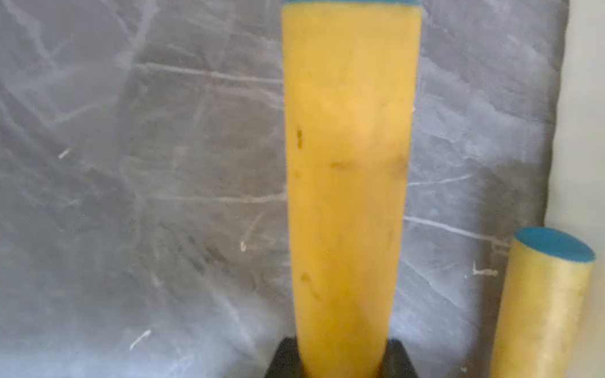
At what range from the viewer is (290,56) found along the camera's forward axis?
71mm

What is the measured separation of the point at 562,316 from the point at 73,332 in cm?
15.3

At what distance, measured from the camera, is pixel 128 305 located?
127 millimetres

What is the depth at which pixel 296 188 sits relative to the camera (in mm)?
79

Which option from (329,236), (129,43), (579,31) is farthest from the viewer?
(579,31)

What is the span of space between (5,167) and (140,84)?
4.2cm

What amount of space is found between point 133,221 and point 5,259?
34 millimetres

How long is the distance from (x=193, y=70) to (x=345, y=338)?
0.294ft

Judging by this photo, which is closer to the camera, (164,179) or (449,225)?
(164,179)

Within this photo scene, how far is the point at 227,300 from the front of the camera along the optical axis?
0.13 metres

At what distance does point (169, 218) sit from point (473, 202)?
0.12 meters

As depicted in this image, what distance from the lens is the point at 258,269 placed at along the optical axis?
5.33 inches

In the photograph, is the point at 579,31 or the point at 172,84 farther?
the point at 579,31

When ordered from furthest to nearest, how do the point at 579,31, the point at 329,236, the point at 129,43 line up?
the point at 579,31
the point at 129,43
the point at 329,236

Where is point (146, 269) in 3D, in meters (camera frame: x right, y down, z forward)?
(-0.048, 0.023, 0.127)

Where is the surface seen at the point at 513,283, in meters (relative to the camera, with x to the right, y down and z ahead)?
(0.074, 0.030, 0.132)

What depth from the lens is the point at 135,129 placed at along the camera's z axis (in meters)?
0.12

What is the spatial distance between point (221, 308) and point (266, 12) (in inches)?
3.75

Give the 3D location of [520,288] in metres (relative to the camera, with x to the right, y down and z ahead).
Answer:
(0.075, 0.031, 0.129)

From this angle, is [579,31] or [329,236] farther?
[579,31]

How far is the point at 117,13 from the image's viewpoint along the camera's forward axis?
11.9cm

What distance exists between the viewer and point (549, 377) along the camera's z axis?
0.434 ft

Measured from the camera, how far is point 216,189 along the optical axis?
0.13 m
